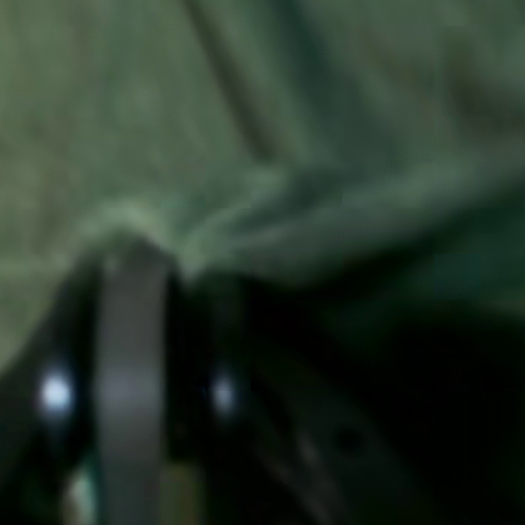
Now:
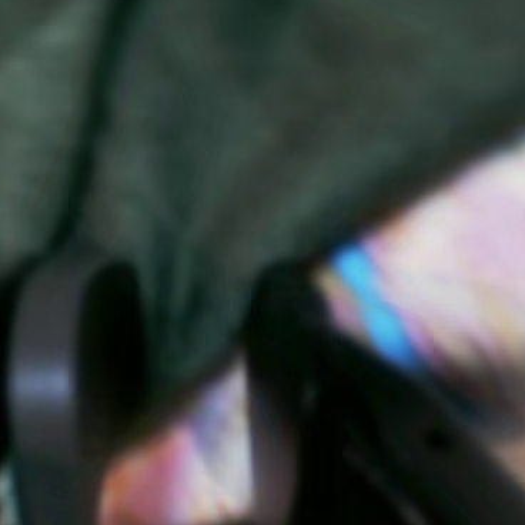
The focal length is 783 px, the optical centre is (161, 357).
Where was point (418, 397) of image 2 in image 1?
on the gripper
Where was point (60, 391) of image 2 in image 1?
moved
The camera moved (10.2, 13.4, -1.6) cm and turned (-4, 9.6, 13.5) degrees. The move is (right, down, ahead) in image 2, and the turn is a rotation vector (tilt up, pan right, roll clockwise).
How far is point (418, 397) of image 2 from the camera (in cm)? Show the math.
In image 1: it moves with the camera, so can't triangulate
Depth by eye ≈ 8.7 cm
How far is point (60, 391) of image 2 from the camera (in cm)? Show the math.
In image 1: it moved, so can't triangulate
Depth by eye ≈ 8.7 cm
